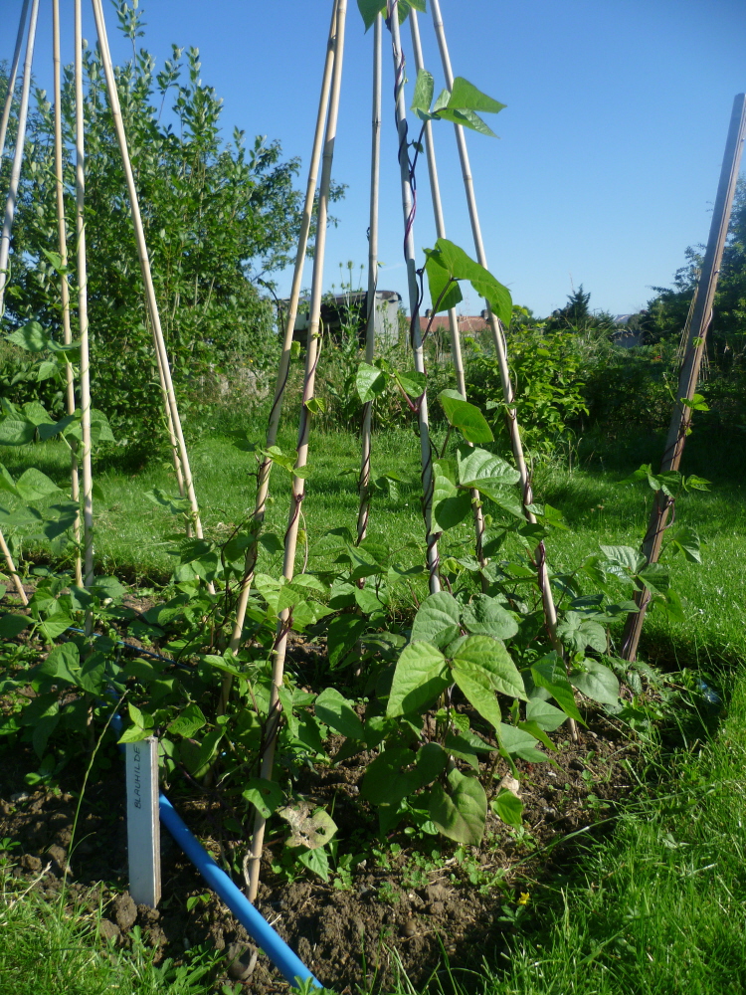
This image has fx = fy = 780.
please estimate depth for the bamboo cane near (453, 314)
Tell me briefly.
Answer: Estimated at 1.78m.
